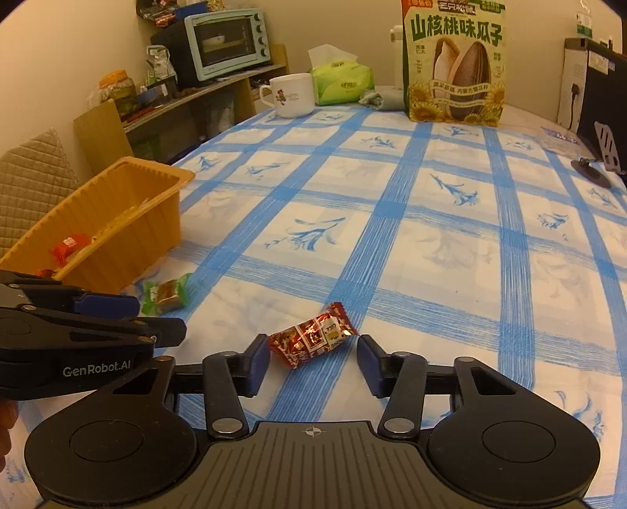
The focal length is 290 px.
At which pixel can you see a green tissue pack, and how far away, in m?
[342, 83], 0.537 m

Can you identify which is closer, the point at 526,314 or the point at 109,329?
the point at 109,329

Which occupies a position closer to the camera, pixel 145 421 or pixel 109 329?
pixel 145 421

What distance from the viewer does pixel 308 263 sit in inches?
8.97

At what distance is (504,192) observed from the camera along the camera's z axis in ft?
0.891

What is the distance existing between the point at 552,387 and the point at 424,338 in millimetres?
96

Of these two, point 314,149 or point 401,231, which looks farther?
point 314,149

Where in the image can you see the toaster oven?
(226,42)

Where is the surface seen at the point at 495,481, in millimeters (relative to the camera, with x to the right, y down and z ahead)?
(33, 38, 35)

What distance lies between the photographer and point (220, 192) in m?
0.333

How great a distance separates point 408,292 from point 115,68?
1.324 m

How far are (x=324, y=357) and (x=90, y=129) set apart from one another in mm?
1058

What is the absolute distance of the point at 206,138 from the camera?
1220 millimetres

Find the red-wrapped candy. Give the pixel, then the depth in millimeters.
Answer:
(314, 340), 164 millimeters

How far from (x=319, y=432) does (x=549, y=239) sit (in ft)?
0.927

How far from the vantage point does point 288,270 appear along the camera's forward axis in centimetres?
22.6

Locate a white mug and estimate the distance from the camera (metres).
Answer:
(290,95), 0.481 metres

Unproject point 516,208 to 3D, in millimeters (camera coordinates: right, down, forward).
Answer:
(214, -66, 250)

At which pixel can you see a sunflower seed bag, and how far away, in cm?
[455,63], 35.4 cm

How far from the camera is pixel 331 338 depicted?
164 millimetres

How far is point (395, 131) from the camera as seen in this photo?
416mm

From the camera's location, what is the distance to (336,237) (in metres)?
0.246
